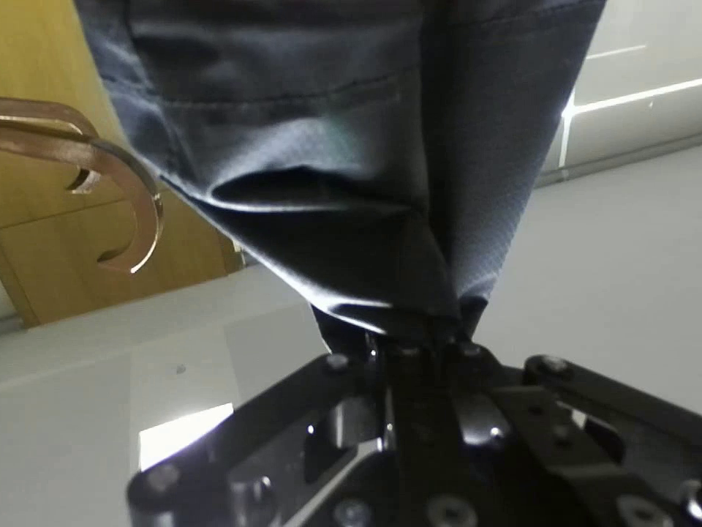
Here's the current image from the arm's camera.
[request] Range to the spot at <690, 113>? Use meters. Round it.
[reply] 3.3 m.
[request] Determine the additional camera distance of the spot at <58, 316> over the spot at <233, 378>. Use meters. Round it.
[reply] 1.1 m.
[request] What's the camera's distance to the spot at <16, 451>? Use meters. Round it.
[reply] 1.1 m.
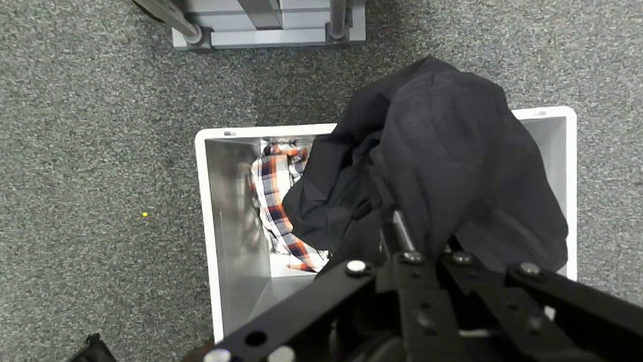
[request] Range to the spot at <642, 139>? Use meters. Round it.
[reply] 1.3 m.
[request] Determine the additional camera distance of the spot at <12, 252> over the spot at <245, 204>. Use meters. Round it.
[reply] 0.5 m.
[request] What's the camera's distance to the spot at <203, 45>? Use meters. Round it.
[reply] 1.3 m.
